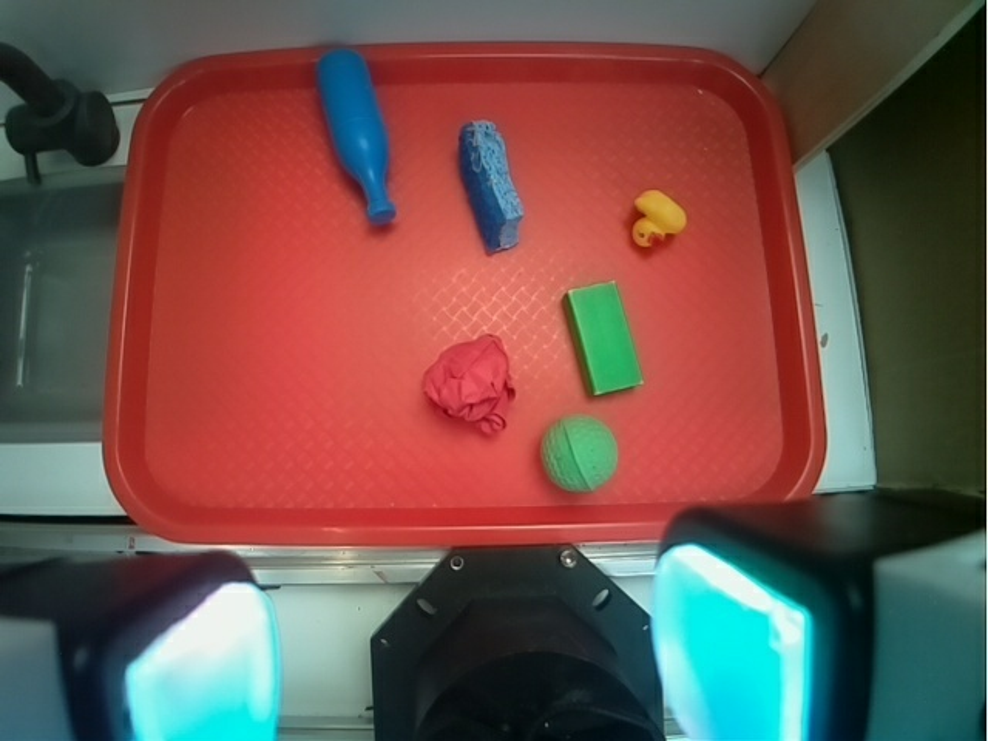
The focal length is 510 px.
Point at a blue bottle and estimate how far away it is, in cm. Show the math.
Position in the image: (354, 128)
Edge pixels: (334, 145), (386, 129)
Size in pixels = √((386 − 334)² + (145 − 129)²) = 54 px
True size ≈ 3.1 cm
Depth = focal length × true size ÷ size in pixels = 510 × 3.1 ÷ 54 = 29.3 cm
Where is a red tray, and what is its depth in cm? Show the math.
Position in the image: (294, 450)
Edge pixels: (115, 295), (808, 295)
Size in pixels = 808 − 115 = 693 px
True size ≈ 40.9 cm
Depth = focal length × true size ÷ size in pixels = 510 × 40.9 ÷ 693 = 30.1 cm
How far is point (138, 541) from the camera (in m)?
0.290
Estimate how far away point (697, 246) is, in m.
0.311
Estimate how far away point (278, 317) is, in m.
0.298
